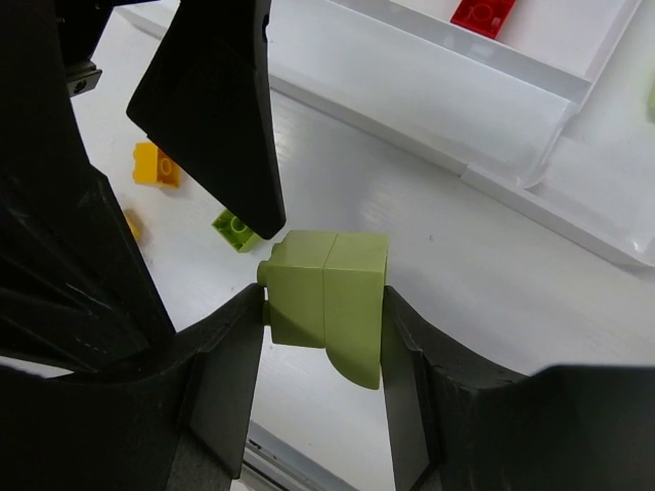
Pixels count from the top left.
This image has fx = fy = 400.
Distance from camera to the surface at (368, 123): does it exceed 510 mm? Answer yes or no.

no

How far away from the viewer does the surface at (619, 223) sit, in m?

0.272 m

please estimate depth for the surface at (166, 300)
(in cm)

33.7 cm

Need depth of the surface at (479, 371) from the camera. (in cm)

7.2 cm

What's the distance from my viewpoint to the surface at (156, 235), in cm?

33.9 cm

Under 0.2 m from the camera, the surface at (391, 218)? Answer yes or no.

no

